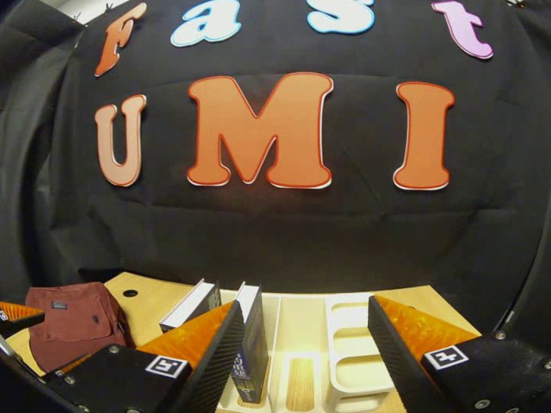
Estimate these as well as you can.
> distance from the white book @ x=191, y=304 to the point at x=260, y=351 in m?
0.160
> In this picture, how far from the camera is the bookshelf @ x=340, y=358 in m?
0.277
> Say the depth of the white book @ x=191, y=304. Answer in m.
0.329
